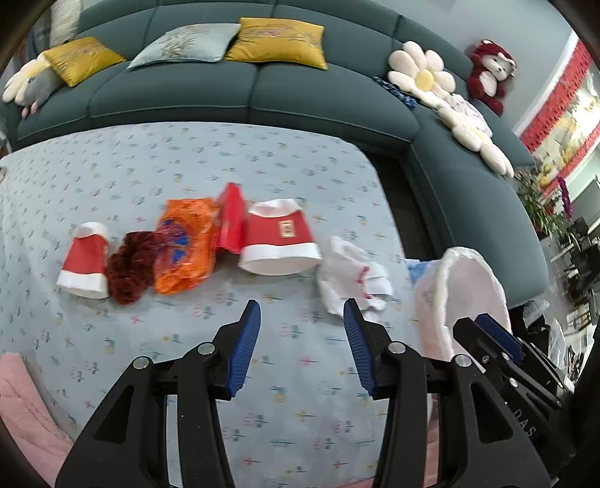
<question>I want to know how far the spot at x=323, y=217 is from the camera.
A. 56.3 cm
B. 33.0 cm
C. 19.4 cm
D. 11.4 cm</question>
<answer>B</answer>
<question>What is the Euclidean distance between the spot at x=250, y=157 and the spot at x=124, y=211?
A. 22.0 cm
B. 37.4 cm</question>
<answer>A</answer>
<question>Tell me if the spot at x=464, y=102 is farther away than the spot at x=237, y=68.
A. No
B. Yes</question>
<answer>B</answer>
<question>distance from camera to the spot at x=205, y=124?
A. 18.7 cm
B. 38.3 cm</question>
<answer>B</answer>
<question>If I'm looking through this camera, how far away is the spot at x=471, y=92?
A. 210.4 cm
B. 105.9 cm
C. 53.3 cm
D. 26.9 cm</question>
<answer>B</answer>
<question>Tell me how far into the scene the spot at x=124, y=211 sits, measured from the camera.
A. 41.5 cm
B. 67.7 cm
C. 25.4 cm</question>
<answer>C</answer>
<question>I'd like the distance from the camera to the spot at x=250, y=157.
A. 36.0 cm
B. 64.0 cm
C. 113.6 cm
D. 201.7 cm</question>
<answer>A</answer>
